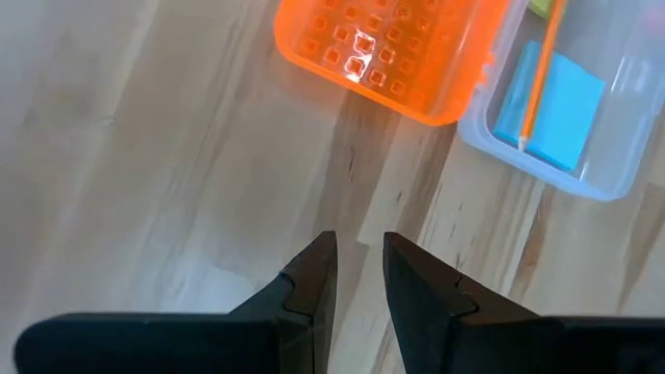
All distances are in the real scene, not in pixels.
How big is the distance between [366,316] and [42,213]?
0.739 ft

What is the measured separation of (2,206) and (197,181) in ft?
0.376

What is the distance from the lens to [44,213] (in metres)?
0.209

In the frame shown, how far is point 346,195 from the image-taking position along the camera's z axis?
24.2cm

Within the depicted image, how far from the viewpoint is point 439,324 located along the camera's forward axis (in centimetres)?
6.6

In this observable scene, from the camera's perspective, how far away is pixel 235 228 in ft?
0.760

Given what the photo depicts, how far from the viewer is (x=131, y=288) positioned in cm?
22.0

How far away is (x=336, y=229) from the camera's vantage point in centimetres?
24.1

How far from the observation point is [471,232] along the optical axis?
0.260 m

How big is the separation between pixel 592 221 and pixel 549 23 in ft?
0.538

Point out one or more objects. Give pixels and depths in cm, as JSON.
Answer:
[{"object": "orange pencil", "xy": [540, 72], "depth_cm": 24.5}]

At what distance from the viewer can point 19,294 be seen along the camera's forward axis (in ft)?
0.684

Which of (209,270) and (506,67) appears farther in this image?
(506,67)

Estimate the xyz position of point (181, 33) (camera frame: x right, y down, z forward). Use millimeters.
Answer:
(-101, -103, 220)

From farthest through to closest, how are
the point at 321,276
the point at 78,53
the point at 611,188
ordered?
the point at 611,188
the point at 78,53
the point at 321,276

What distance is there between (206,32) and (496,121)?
0.216 meters

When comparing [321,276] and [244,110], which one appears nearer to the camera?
[321,276]

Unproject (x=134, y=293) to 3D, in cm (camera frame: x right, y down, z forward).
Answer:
(-13.3, 6.8, 22.1)
